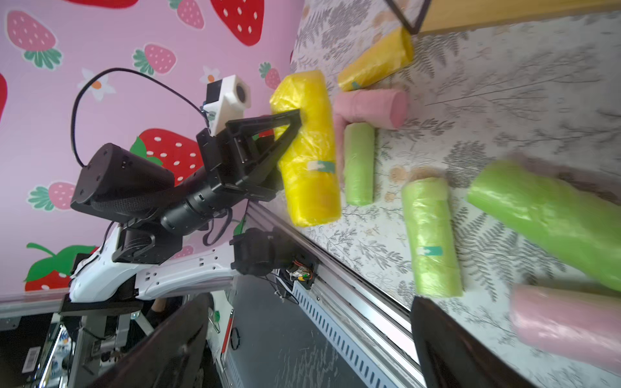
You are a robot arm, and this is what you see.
Centring the light green roll seen at (x=423, y=193) horizontally in the frame: does it need to travel right or left?

left

which way does the yellow roll seen at (x=307, y=165) need to move to get to the light green roll seen at (x=423, y=193)? left or right?

right

After a forward step of 8 cm, would the gripper's fingertips sit beyond the yellow roll seen at (x=307, y=165)? Yes or no?

No.

Would going 8.2 cm forward leave the gripper's fingertips short of the light green roll seen at (x=423, y=193)? Yes or no?

Yes.

